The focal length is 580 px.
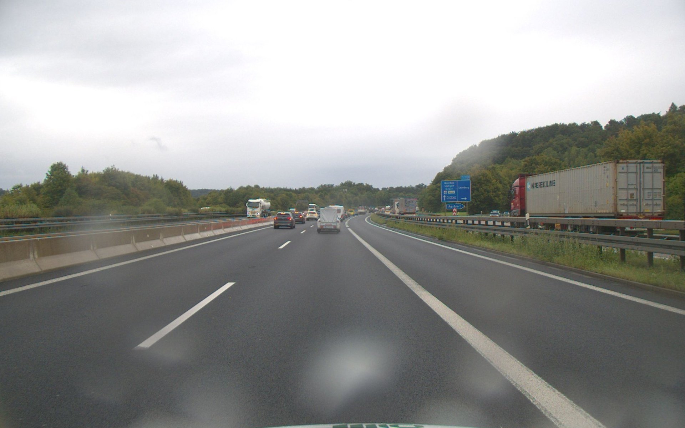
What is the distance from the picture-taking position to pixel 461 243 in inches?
1168

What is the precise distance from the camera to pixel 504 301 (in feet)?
33.1

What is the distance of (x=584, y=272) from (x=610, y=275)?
136 centimetres

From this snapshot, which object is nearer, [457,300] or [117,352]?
[117,352]

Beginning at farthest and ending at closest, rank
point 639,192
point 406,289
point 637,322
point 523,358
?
point 639,192
point 406,289
point 637,322
point 523,358

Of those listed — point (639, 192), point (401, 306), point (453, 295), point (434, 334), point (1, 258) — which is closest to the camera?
point (434, 334)

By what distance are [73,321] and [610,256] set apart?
15032mm

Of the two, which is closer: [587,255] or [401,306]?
[401,306]

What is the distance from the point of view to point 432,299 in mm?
10315

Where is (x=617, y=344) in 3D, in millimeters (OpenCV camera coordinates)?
(3188, 1518, 6831)

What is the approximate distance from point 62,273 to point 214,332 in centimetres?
867

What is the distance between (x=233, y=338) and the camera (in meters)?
7.05

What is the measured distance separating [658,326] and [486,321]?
2.38 meters

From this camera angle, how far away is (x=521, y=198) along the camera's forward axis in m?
40.6

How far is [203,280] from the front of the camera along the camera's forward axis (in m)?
12.7

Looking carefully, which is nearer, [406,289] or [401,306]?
[401,306]

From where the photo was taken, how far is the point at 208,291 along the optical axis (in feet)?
36.3

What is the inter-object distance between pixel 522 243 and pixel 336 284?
39.3 ft

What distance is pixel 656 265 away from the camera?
14.3m

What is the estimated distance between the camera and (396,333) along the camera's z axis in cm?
740

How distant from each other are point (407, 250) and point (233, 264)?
9.15 meters

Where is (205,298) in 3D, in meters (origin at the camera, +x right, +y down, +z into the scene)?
(-2.55, 1.50, 10.27)

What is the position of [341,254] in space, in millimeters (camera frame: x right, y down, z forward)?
(-240, 1517, 20731)
